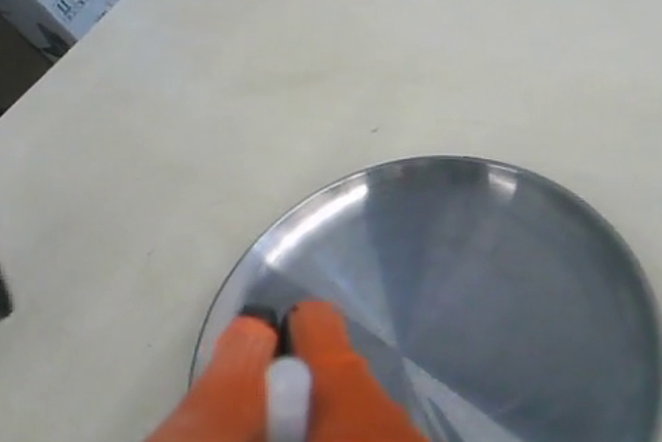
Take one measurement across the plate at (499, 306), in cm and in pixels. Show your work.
Actual size ~ 24.2 cm
Edge pixels: (264, 233), (661, 400)
Size in the image = sqrt((661 - 264)**2 + (400 - 233)**2) = 431 px
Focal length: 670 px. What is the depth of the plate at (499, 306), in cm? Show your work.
Depth = focal length * actual size / size in the image = 670 * 24.2 / 431 = 37.6 cm
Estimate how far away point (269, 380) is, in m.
0.090
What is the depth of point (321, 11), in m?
0.627
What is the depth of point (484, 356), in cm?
34.5
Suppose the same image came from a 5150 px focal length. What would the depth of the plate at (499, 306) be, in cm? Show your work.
Depth = focal length * actual size / size in the image = 5150 * 24.2 / 431 = 289.2 cm
